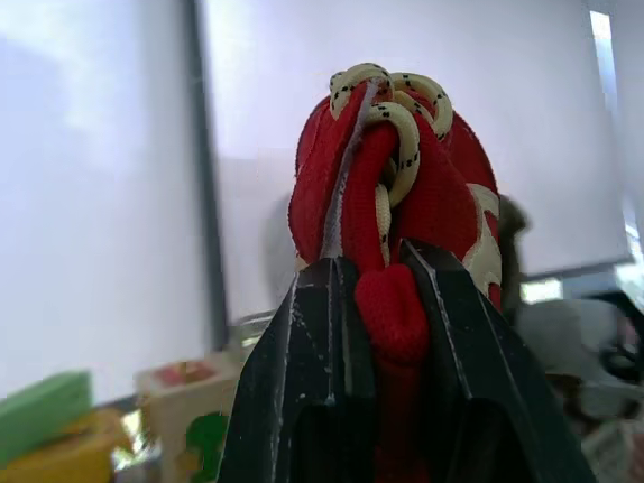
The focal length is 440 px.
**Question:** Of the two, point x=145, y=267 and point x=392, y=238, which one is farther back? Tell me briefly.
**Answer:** I think point x=145, y=267.

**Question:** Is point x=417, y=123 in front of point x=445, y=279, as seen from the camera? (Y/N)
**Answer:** N

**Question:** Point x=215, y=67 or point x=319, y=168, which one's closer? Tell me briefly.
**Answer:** Should be point x=319, y=168.

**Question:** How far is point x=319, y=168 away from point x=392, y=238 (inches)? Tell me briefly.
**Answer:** Approximately 0.9 inches.

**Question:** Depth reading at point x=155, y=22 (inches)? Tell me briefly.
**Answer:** Point x=155, y=22 sits about 32.3 inches away.

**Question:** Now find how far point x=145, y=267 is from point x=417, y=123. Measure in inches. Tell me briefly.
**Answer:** Close to 31.7 inches.

